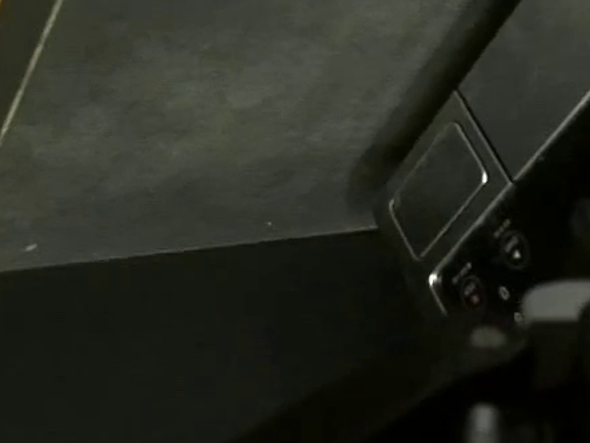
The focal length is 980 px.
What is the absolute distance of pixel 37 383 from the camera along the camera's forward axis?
0.472 metres

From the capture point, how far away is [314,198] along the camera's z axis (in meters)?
0.551

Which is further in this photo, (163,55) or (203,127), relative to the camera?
(203,127)

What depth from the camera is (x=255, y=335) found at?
0.536 m

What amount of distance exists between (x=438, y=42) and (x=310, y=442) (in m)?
0.384

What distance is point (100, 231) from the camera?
1.613 feet

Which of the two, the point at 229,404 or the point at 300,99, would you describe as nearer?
the point at 300,99

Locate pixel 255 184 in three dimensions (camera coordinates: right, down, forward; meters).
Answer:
(-0.019, -0.019, 0.512)

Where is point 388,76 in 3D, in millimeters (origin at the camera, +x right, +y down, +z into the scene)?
(46, -71, 474)

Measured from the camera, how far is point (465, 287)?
1.542ft

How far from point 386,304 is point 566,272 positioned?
19.0 cm

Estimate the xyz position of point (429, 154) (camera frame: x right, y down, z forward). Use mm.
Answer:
(67, -33, 480)

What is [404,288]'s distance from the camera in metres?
0.601

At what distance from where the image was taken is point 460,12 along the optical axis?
0.451 m

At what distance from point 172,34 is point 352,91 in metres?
0.113

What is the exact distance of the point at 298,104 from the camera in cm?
46.4

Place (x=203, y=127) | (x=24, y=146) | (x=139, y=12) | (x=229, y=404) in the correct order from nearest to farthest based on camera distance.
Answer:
(x=139, y=12)
(x=24, y=146)
(x=203, y=127)
(x=229, y=404)

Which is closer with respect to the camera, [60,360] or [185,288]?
[60,360]

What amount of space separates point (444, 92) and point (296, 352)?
162mm

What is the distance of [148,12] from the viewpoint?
0.372 m

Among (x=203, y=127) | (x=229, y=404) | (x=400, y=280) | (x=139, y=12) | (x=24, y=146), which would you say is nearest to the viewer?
(x=139, y=12)

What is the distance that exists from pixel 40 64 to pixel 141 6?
1.70 inches

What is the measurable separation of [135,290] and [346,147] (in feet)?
0.427
